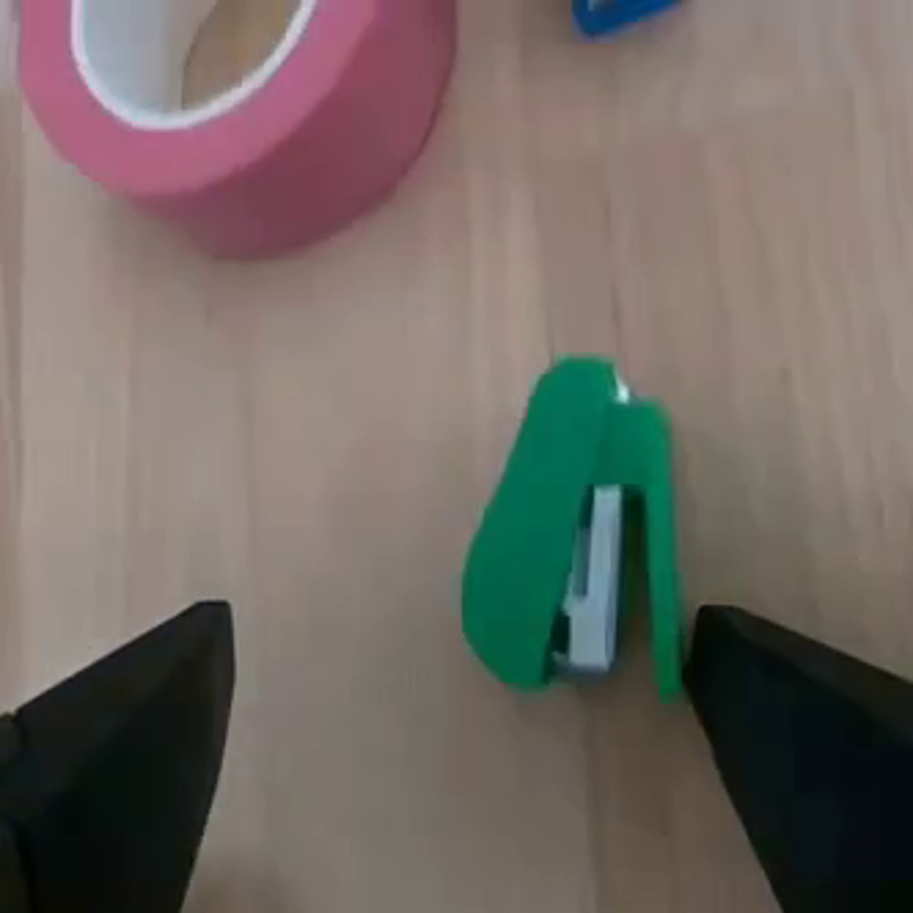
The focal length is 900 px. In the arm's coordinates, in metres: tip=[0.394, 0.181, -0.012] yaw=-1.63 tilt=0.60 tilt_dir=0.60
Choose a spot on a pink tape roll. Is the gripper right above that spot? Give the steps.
Pink tape roll: pixel (237, 100)
Where the gripper would land: (479, 640)
Offset right in the picture ≈ -0.022 m
Offset up in the picture ≈ 0.064 m
Picture right, in the arm's axes = (cos(yaw), sin(yaw)) = (cos(-1.63), sin(-1.63)) = (-0.059, -0.998)
Picture up, in the arm's axes = (-sin(yaw), cos(yaw)) = (0.998, -0.059)
Move = offset right × picture right + offset up × picture up = -0.022 × (-0.059, -0.998) + 0.064 × (0.998, -0.059) = (0.065, 0.018) m
Goal = tip + move = (0.394, 0.181) + (0.065, 0.018) = (0.459, 0.199) m
Length of the move = √(0.065² + 0.018²) = 0.067 m
Lined up (within 0.02 m)? 0.067 ≥ 0.02, so no
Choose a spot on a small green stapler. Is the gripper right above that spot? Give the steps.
Small green stapler: pixel (576, 537)
Where the gripper would land: (479, 640)
Offset right in the picture ≈ 0.014 m
Offset up in the picture ≈ 0.012 m
Picture right, in the arm's axes = (cos(yaw), sin(yaw)) = (cos(-1.63), sin(-1.63)) = (-0.059, -0.998)
Picture up, in the arm's axes = (-sin(yaw), cos(yaw)) = (0.998, -0.059)
Move = offset right × picture right + offset up × picture up = 0.014 × (-0.059, -0.998) + 0.012 × (0.998, -0.059) = (0.011, -0.015) m
Goal = tip + move = (0.394, 0.181) + (0.011, -0.015) = (0.405, 0.166) m
Length of the move = √(0.011² + (-0.015)²) = 0.019 m
Lined up (within 0.02 m)? 0.019 < 0.02, so yes
